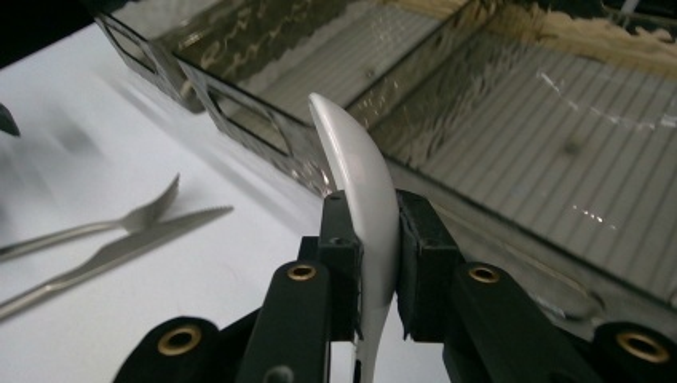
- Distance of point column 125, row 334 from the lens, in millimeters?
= 209
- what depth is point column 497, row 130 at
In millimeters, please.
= 260
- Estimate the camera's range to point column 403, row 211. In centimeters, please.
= 9.2
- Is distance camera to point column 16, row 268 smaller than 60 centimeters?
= yes
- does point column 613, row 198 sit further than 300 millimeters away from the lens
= no
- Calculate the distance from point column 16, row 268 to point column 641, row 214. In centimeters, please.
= 41.9
